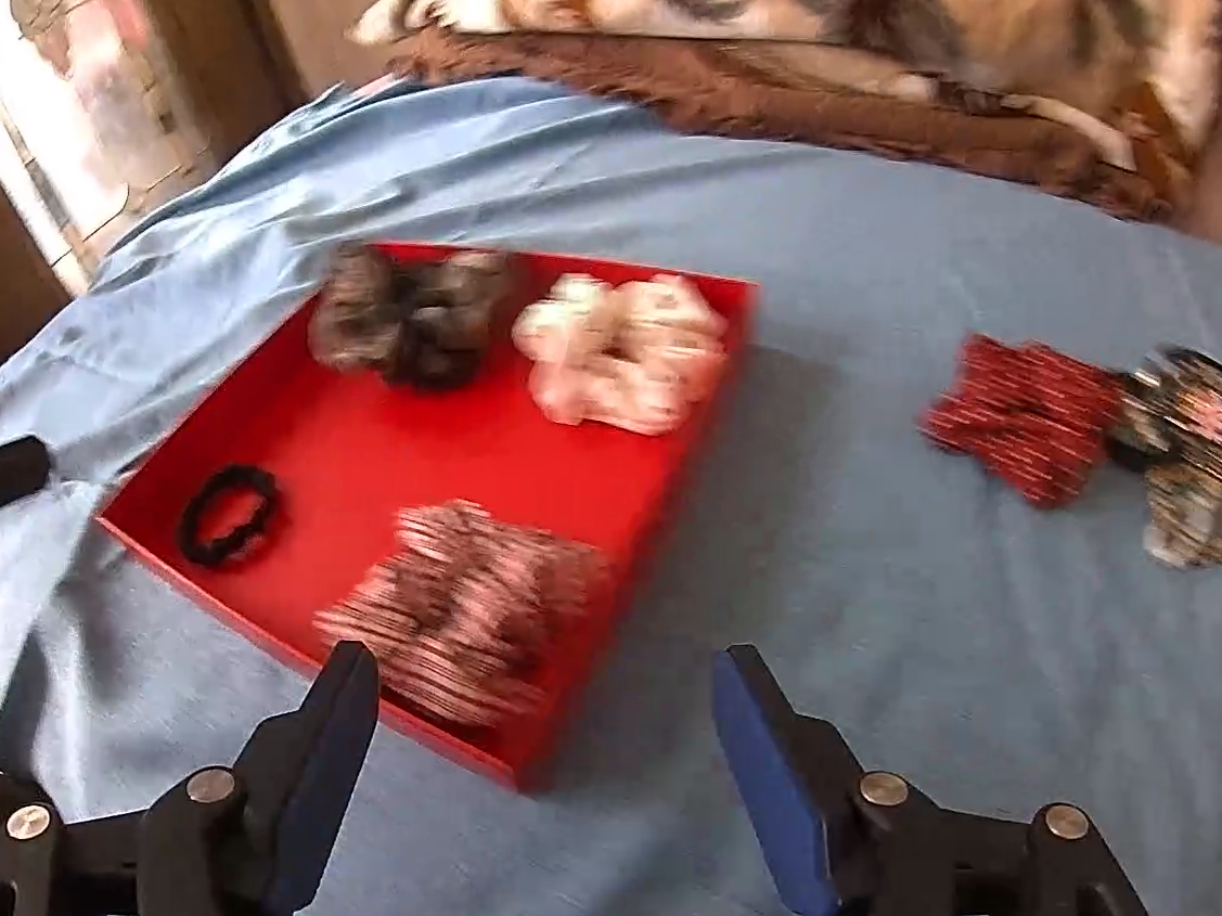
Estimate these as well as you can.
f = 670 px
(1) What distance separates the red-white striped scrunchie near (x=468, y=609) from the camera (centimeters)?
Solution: Around 20.4 centimeters
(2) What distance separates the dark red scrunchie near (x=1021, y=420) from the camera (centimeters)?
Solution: Around 21.8 centimeters
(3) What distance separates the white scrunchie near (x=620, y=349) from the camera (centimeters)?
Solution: Around 28.6 centimeters
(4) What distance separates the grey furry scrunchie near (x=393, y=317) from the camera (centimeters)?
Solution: Around 30.9 centimeters
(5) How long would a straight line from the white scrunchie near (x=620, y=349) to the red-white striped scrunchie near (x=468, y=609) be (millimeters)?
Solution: Around 139 millimeters
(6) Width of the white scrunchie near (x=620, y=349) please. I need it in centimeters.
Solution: Around 9.0 centimeters
